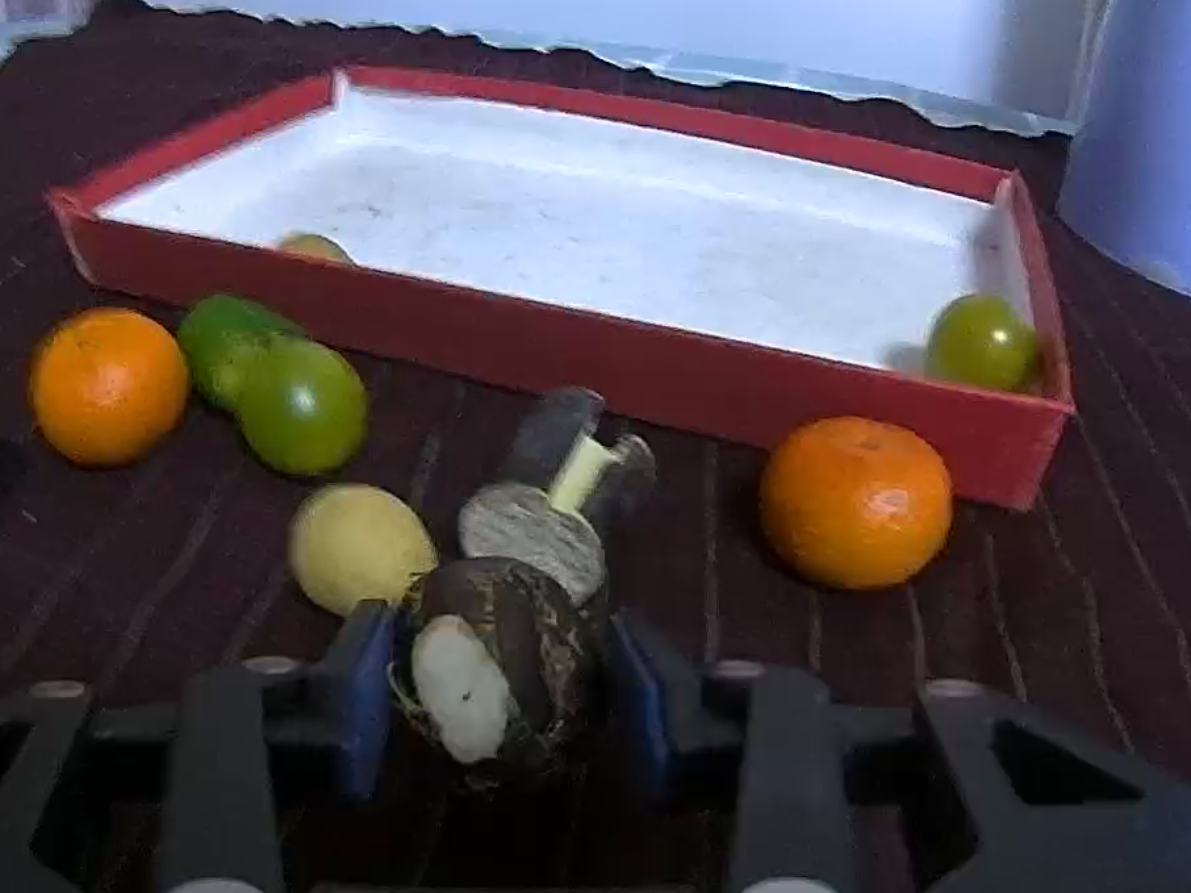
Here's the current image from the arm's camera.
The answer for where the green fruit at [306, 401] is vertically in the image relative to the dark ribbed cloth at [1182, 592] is up.
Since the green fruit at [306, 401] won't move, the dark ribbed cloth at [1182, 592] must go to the left in the image to meet it.
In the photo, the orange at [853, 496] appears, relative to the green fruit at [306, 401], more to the right.
